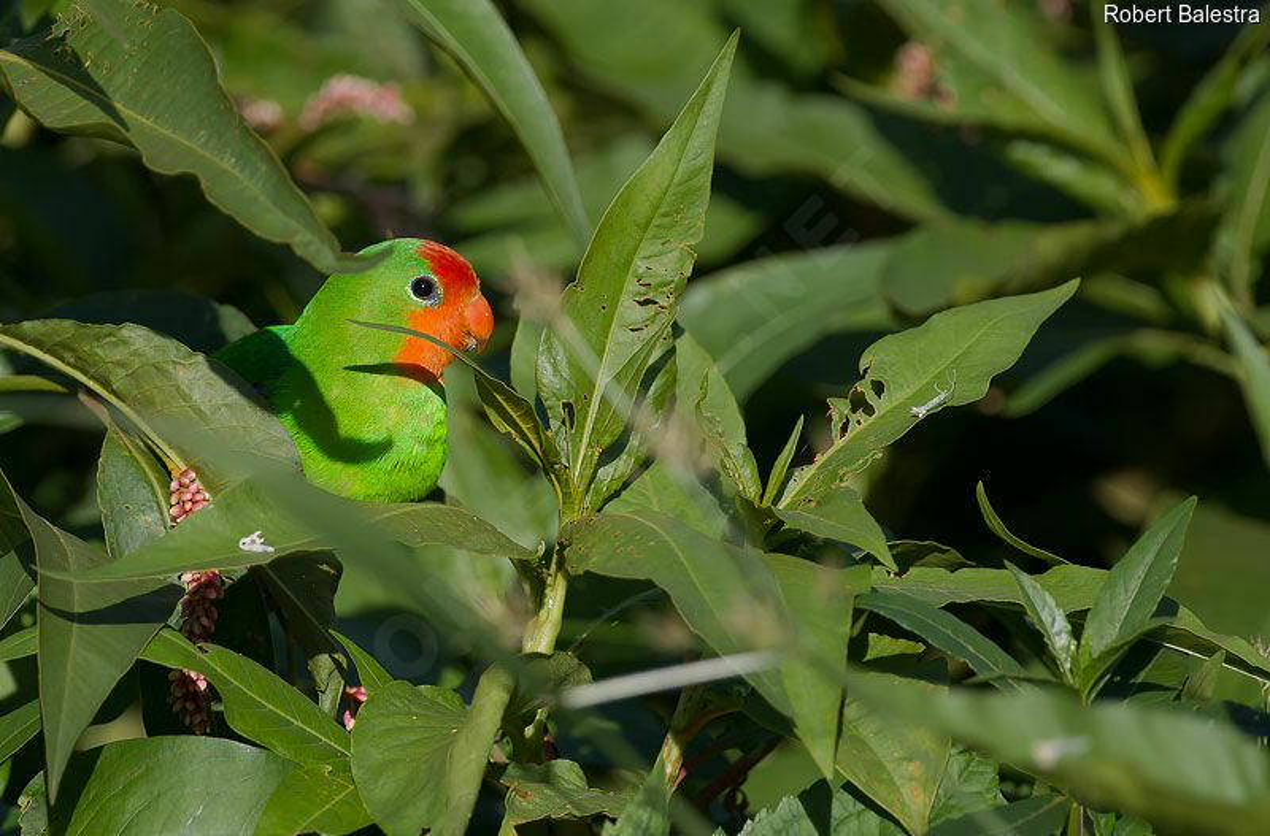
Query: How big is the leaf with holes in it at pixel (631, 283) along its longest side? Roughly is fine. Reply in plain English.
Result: I'd say 4 inches.
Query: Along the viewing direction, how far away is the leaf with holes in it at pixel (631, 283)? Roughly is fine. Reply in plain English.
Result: About 15 inches from the camera.
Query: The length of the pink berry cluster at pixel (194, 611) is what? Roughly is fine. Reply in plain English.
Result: 2 inches end to end.
